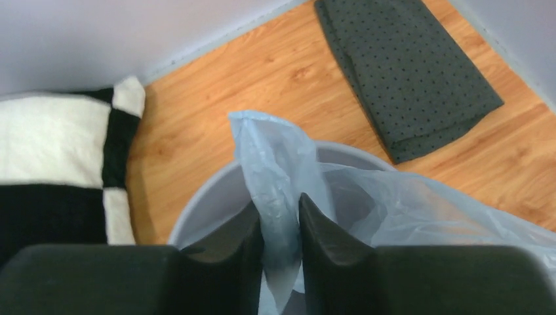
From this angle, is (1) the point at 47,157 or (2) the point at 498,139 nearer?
(1) the point at 47,157

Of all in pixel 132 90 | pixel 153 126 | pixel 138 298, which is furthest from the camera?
pixel 153 126

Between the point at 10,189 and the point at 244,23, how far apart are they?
502mm

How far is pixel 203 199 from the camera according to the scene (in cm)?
25.2

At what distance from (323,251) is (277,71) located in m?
0.550

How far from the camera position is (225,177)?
0.256 metres

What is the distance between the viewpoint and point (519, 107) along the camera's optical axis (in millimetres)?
526

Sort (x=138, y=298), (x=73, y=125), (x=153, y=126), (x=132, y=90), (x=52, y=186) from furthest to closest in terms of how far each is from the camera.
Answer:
1. (x=153, y=126)
2. (x=132, y=90)
3. (x=73, y=125)
4. (x=52, y=186)
5. (x=138, y=298)

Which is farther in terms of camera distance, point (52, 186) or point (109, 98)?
point (109, 98)

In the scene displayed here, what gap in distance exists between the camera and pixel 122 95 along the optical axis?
504 millimetres

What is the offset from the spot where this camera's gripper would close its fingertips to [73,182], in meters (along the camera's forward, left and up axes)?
(0.257, 0.304, -0.014)

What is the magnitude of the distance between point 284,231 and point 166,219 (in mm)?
461

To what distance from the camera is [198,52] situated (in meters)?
0.609

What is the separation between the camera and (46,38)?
441mm

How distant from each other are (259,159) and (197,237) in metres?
0.172

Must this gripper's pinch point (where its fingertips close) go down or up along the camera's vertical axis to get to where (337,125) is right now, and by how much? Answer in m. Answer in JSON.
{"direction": "up", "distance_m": 0.085}

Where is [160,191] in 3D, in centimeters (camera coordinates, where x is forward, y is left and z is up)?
(53.3, 23.2, -5.8)

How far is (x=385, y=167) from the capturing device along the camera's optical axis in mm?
246

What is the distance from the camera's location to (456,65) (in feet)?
1.709

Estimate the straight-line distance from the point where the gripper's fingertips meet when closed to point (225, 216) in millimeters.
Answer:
147

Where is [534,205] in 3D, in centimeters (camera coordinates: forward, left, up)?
(47.9, -43.1, -7.8)

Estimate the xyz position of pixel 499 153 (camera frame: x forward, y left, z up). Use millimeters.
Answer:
(506, -392, 12)

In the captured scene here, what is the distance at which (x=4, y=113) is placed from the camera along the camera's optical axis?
399mm

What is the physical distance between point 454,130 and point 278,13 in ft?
1.423

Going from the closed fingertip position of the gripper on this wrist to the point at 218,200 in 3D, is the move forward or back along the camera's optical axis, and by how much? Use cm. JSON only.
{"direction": "forward", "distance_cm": 11.5}

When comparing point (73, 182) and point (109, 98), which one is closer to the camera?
point (73, 182)

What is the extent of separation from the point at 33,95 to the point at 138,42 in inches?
7.63
